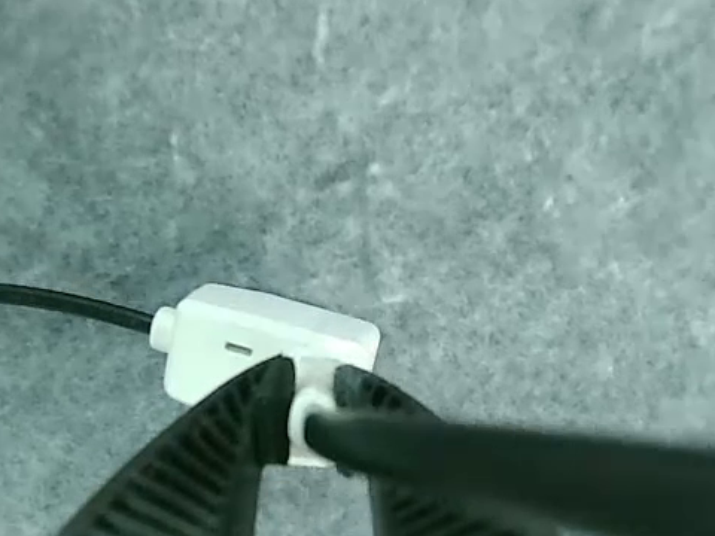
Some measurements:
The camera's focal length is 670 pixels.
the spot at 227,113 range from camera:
14.5 cm.
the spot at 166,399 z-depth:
17.0 cm.
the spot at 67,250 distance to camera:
16.1 cm.
